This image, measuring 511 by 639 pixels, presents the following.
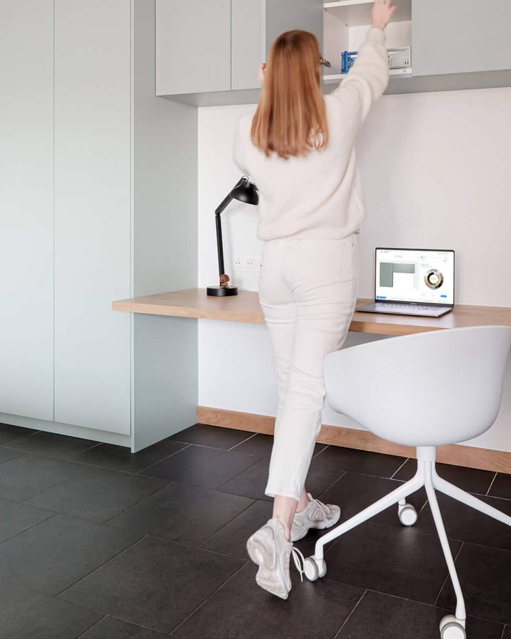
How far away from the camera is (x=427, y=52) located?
2457 mm

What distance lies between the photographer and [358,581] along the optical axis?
2064 mm

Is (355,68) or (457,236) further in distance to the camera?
(457,236)

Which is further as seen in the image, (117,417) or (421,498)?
(117,417)

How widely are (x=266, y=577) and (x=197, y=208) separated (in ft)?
6.83

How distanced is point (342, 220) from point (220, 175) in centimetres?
152

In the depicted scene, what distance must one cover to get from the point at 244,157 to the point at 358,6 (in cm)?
106

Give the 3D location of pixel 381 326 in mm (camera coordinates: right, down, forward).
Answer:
(455, 24, 2419)

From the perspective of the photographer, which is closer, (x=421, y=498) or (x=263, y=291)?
(x=263, y=291)

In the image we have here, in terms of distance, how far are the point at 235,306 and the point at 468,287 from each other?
39.7 inches

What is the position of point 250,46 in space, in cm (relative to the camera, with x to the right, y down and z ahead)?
(-3, -122, 292)

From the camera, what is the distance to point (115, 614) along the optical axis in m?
1.95

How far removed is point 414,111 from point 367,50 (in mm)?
783

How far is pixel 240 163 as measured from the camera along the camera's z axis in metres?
2.19

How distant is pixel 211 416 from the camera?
11.8 ft

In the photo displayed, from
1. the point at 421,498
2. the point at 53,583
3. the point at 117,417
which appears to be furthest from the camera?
the point at 117,417

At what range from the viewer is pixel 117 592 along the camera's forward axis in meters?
2.05

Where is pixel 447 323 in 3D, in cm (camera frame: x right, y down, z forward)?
(70, 1, 242)

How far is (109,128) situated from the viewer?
315 centimetres

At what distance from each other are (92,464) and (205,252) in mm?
1168

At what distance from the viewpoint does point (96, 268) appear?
3.27 m

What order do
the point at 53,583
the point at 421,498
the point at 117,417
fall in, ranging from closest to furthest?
the point at 53,583 → the point at 421,498 → the point at 117,417

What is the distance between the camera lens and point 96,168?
10.5 ft
